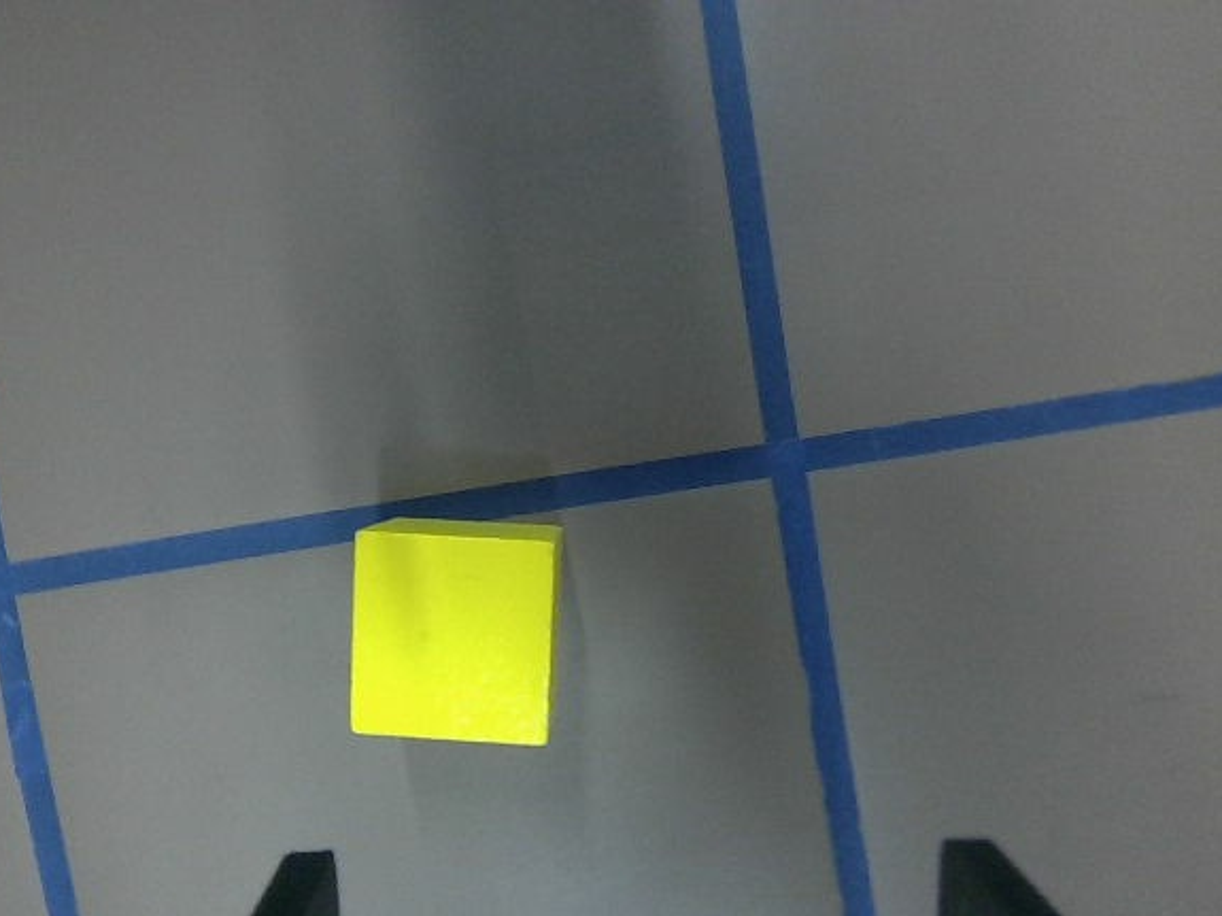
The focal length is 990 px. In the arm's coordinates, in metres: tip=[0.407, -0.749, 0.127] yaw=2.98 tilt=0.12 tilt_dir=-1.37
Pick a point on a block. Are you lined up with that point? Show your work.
Block: pixel (453, 596)
Where the gripper would land: (621, 705)
Gap right in the image ≈ -0.040 m
Gap up in the image ≈ 0.037 m
Image right, in the arm's axes = (cos(yaw), sin(yaw)) = (cos(2.98), sin(2.98)) = (-0.987, 0.161)
Image up, in the arm's axes = (-sin(yaw), cos(yaw)) = (-0.161, -0.987)
Move = gap right * image right + gap up * image up = -0.040 * (-0.987, 0.161) + 0.037 * (-0.161, -0.987) = (0.034, -0.043) m
Target = tip + move = (0.407, -0.749) + (0.034, -0.043) = (0.441, -0.792) m
Length of the move = sqrt(0.034^2 + (-0.043)^2) = 0.055 m
Lined up (within 0.02 m)? 0.055 >= 0.02, so no
